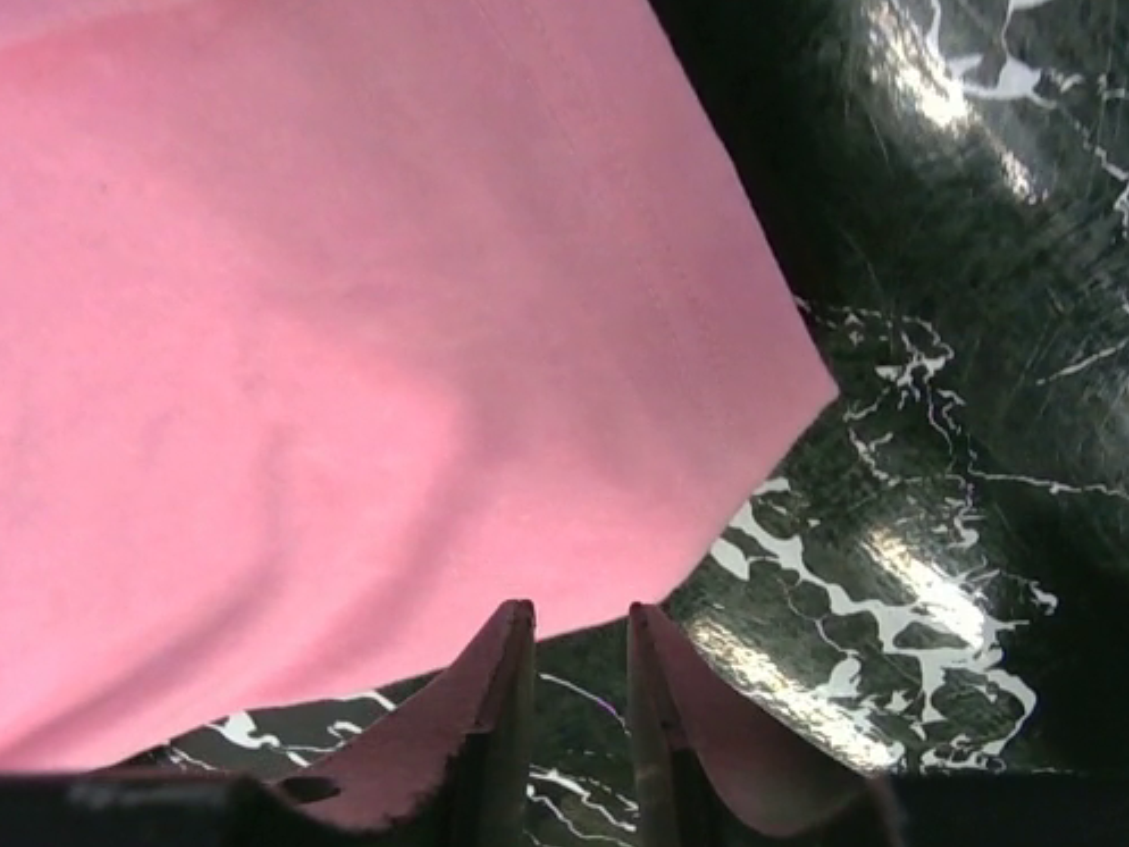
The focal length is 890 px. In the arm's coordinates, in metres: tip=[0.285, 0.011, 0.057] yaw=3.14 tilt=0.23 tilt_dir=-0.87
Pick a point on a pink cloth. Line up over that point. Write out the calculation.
Pink cloth: at (323, 303)
Where the gripper would land: (612, 457)
Gap right in the image ≈ -0.054 m
Gap up in the image ≈ 0.034 m
Image right, in the arm's axes = (cos(yaw), sin(yaw)) = (cos(3.14), sin(3.14)) = (-1.000, 0.002)
Image up, in the arm's axes = (-sin(yaw), cos(yaw)) = (-0.002, -1.000)
Move = gap right · image right + gap up · image up = -0.054 · (-1.000, 0.002) + 0.034 · (-0.002, -1.000) = (0.054, -0.034) m
New position = tip + move = (0.285, 0.011) + (0.054, -0.034) = (0.339, -0.023) m
Distance to move = √(0.054² + (-0.034)²) = 0.064 m
Lined up already (within 0.02 m)? 0.064 ≥ 0.02, so no
